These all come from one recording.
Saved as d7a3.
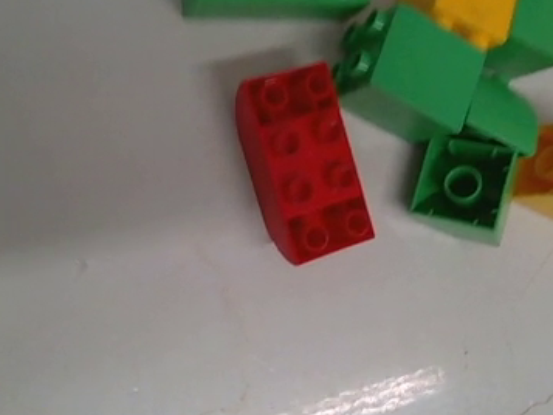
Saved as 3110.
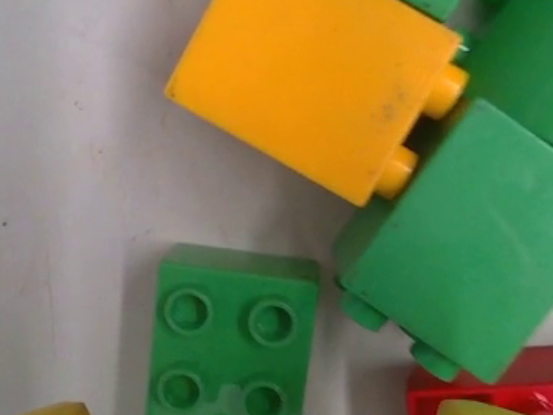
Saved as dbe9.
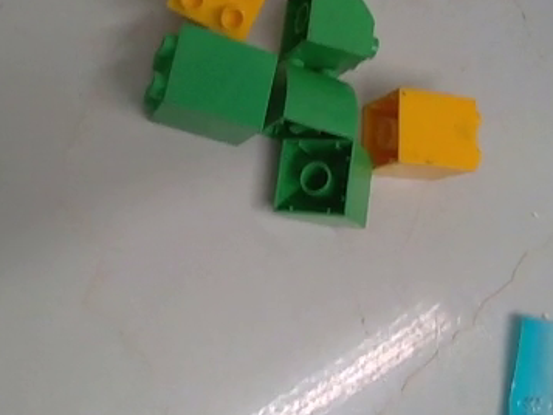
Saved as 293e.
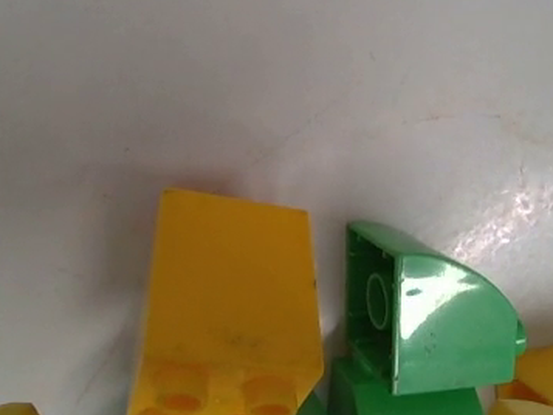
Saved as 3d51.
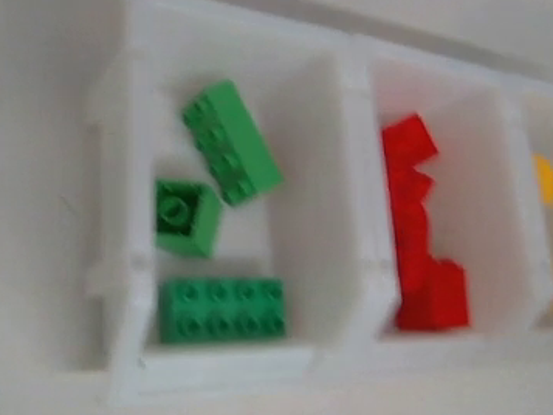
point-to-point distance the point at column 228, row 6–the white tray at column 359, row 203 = 11 cm
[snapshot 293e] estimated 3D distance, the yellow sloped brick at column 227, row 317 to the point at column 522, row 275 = 10 cm
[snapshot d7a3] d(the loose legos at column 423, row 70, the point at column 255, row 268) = 9 cm
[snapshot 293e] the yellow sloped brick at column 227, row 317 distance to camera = 11 cm
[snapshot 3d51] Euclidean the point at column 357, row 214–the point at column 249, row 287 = 7 cm
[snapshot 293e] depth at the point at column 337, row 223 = 15 cm
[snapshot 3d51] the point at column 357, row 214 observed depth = 29 cm
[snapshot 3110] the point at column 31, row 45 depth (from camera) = 13 cm
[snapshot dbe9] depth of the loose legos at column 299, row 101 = 24 cm
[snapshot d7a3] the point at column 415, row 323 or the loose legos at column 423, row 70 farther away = The point at column 415, row 323
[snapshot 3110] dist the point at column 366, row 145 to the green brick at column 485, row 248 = 3 cm
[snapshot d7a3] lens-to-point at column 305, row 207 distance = 20 cm
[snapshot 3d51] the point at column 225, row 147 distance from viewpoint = 33 cm
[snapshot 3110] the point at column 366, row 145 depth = 10 cm
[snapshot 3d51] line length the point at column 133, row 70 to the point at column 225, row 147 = 8 cm
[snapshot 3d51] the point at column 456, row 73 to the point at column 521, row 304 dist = 14 cm
